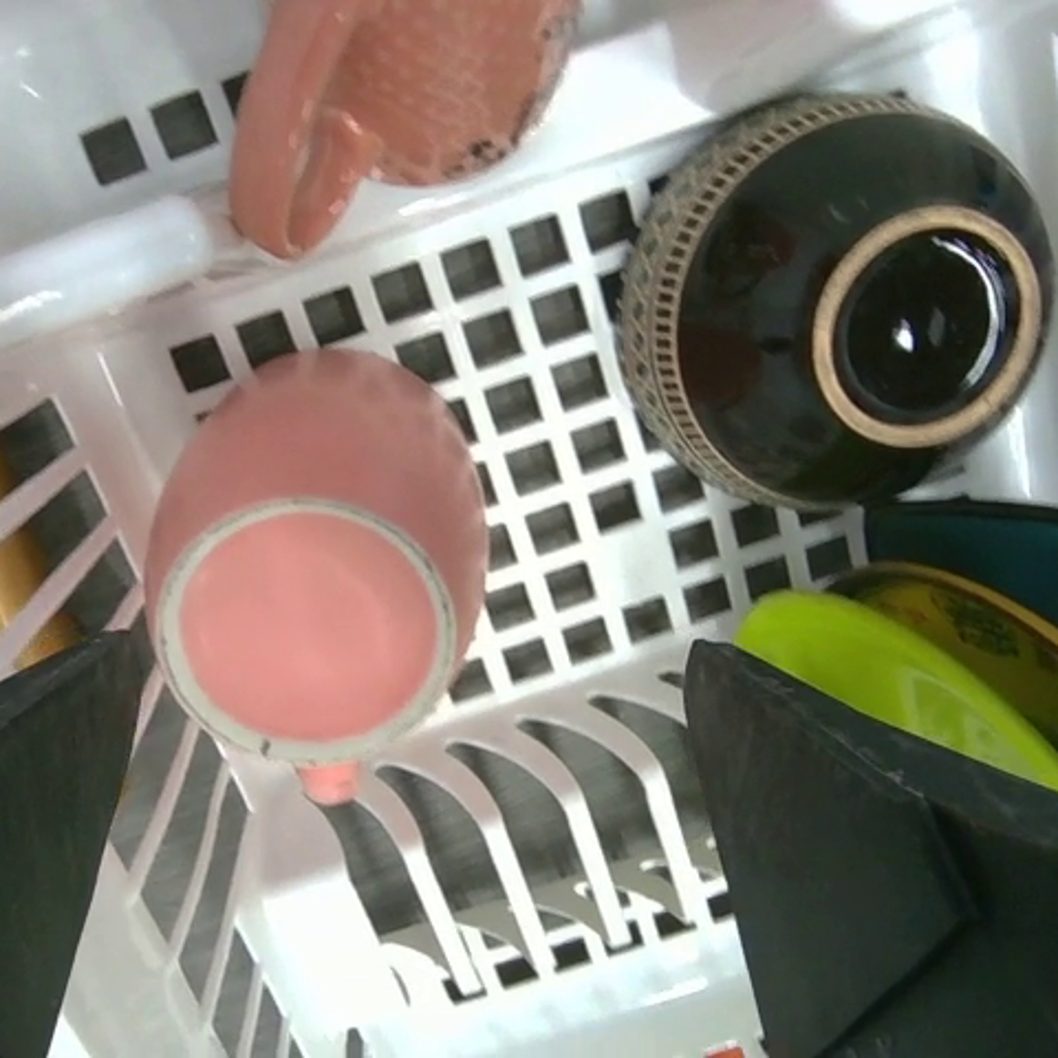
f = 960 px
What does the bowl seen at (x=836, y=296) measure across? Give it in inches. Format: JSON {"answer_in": 3.8}
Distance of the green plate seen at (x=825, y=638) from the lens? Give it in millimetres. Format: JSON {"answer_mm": 240}
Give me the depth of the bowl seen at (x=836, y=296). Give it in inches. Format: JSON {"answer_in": 8.2}
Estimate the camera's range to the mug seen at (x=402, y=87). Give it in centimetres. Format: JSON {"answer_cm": 17.6}
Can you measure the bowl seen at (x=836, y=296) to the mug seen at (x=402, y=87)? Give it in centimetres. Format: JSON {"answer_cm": 10.5}
